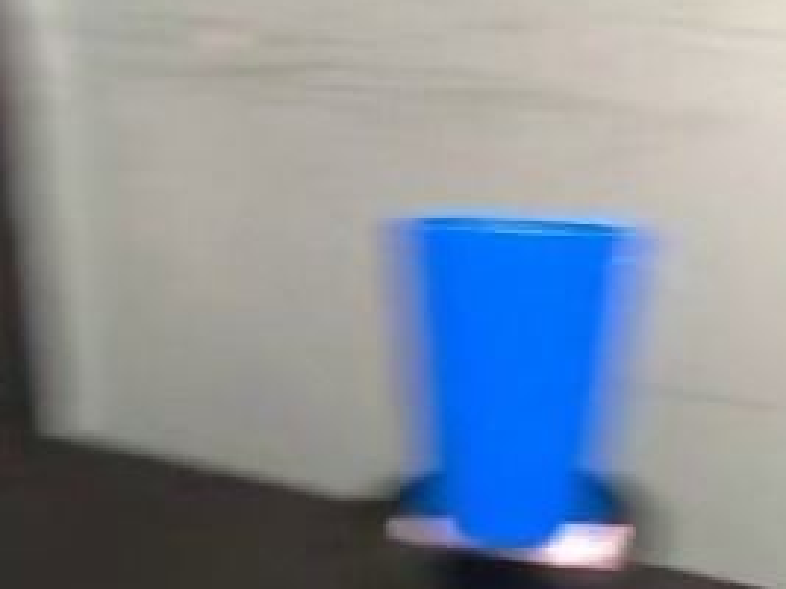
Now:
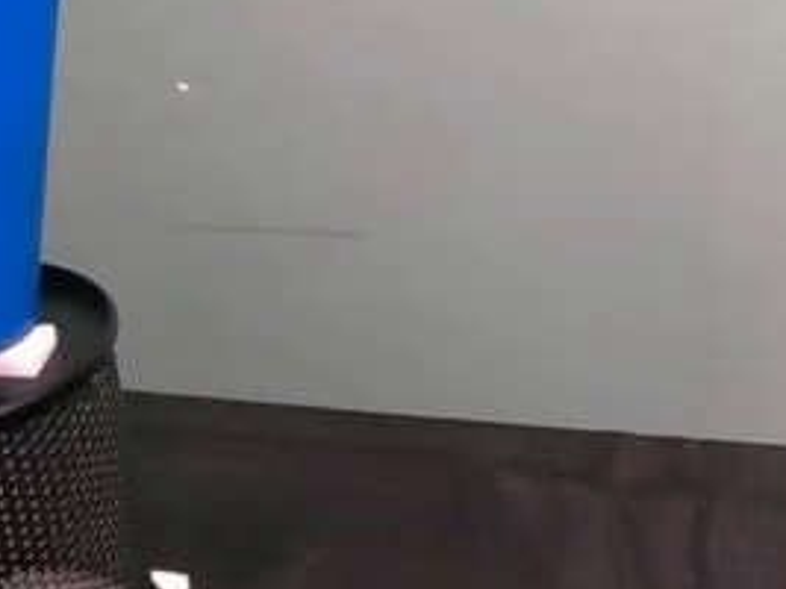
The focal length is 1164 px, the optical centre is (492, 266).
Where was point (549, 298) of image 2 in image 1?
out of view
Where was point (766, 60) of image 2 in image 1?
out of view
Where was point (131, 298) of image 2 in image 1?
hidden
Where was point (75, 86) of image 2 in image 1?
hidden
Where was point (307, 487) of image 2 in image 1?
out of view
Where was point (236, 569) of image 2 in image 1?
out of view
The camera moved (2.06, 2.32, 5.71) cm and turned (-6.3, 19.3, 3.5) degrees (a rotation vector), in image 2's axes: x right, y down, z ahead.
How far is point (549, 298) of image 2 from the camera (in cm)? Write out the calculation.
Same point in image 1: out of view, so can't triangulate
Estimated depth ≈ 72.9 cm
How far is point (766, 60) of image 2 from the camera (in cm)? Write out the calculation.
Same point in image 1: out of view, so can't triangulate
Estimated depth ≈ 66.0 cm
